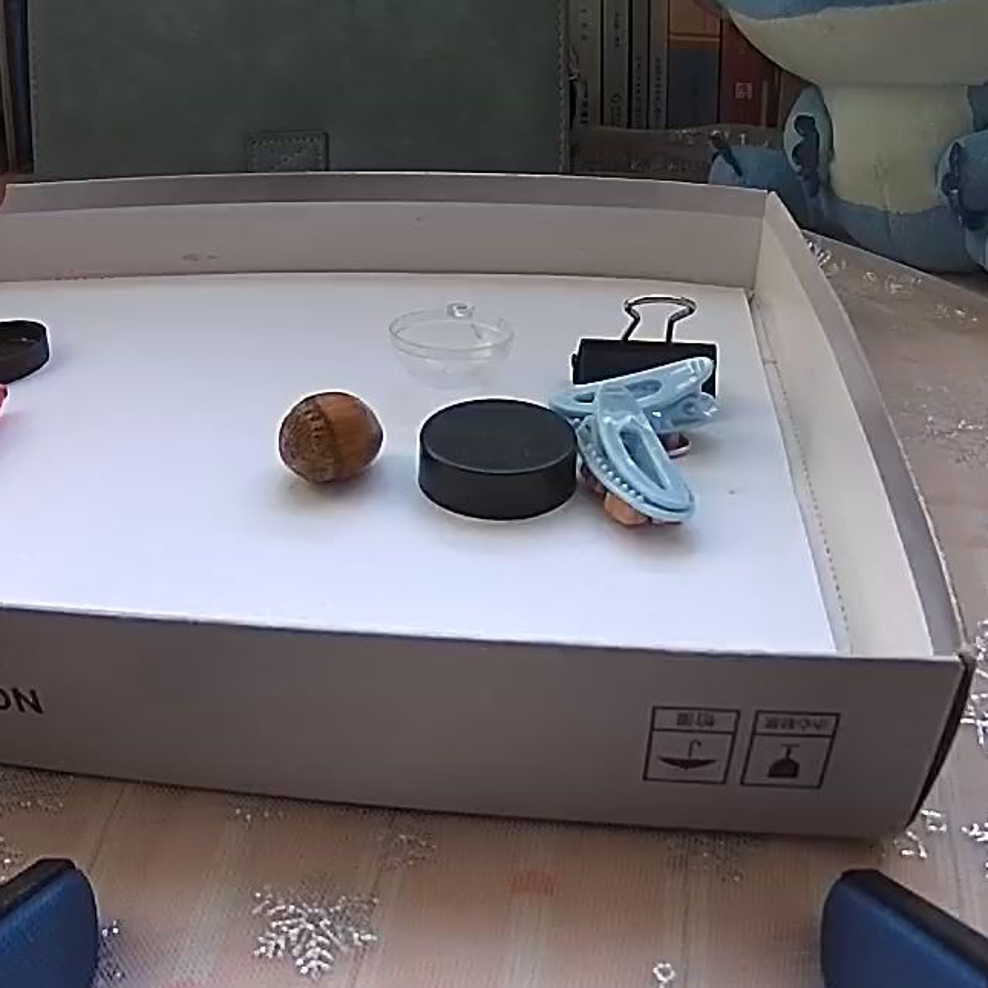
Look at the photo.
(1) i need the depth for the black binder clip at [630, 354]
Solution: 26.5 centimeters.
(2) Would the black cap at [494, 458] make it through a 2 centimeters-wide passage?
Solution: No.
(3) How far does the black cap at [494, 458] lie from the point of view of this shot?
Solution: 23.2 centimeters.
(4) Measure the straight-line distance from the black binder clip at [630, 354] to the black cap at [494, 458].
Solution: 5.5 centimeters.
